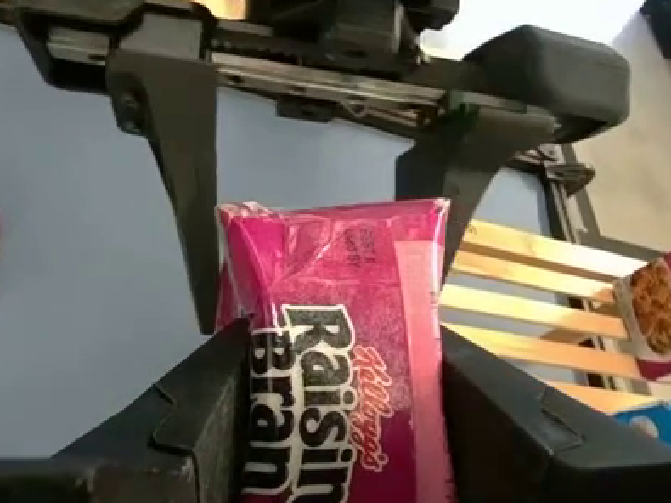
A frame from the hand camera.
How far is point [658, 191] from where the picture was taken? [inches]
95.9 in.
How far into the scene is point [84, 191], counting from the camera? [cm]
46.3 cm.
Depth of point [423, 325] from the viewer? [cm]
9.0 cm.
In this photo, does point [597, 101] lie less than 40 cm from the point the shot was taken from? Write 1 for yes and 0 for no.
1
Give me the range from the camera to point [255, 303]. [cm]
9.0 cm.
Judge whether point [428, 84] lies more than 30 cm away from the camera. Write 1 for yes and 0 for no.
0
